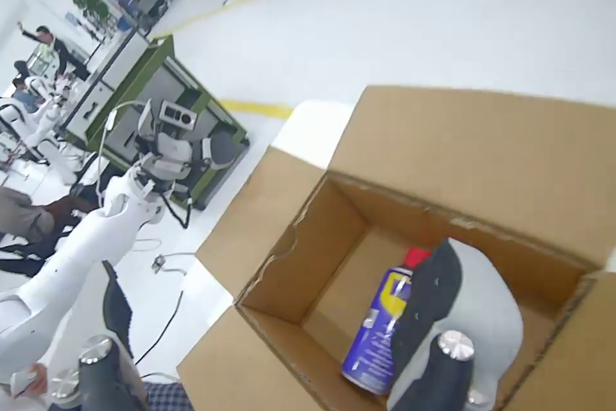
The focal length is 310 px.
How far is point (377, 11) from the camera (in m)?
1.83
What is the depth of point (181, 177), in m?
0.49
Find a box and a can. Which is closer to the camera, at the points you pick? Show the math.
Box: pixel (487, 148), depth ~ 27.7 cm
Can: pixel (376, 335), depth ~ 36.4 cm
Comparison: 27.7 < 36.4
Answer: box
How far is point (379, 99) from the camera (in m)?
0.38
